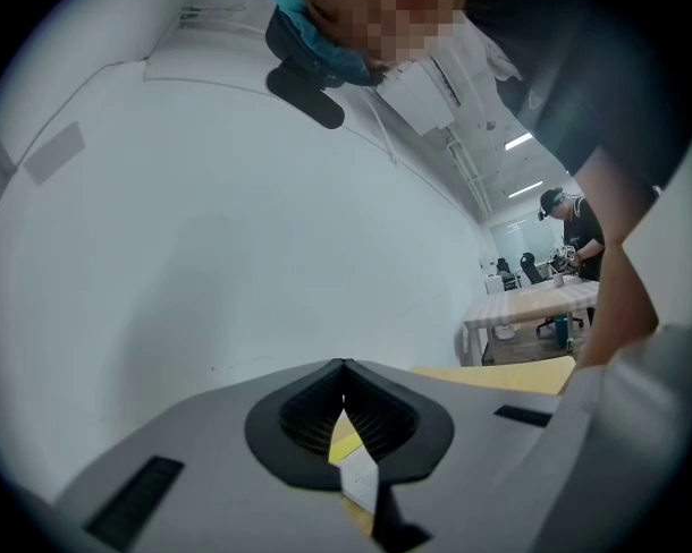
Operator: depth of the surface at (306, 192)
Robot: About 0.579 metres from the camera.
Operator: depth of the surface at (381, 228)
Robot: About 0.817 metres from the camera.
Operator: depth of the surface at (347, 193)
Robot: About 0.725 metres from the camera.
